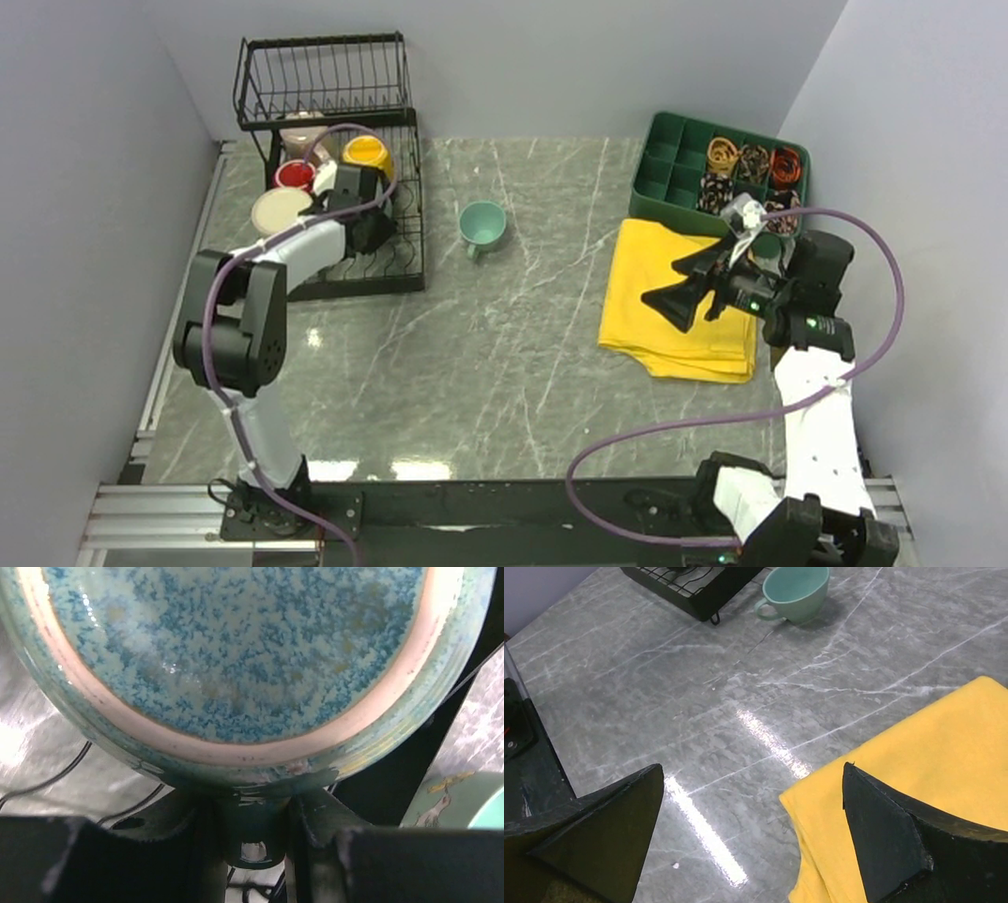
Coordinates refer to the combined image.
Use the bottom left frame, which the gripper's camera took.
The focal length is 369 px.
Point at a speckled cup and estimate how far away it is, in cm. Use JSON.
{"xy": [239, 607], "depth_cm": 7.1}
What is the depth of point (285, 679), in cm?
7.4
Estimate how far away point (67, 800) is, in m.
0.167
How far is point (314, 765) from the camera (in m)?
0.078
